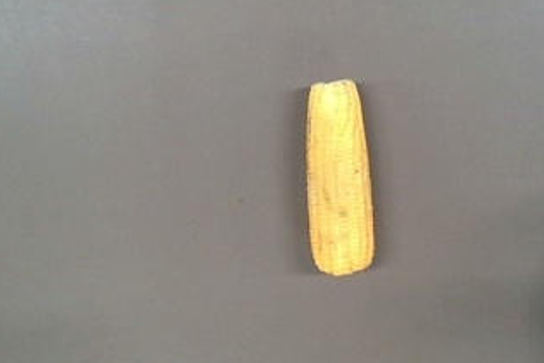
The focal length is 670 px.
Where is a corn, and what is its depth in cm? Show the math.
Location: (341, 191)
Edges: (333, 82), (343, 274)
Size in pixels = √((343 − 333)² + (274 − 82)²) = 192 px
True size ≈ 15.1 cm
Distance from the camera = focal length × true size / size in pixels = 670 × 15.1 / 192 = 52.7 cm
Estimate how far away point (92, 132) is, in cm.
56.6
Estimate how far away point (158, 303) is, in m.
0.58
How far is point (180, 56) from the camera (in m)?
0.56
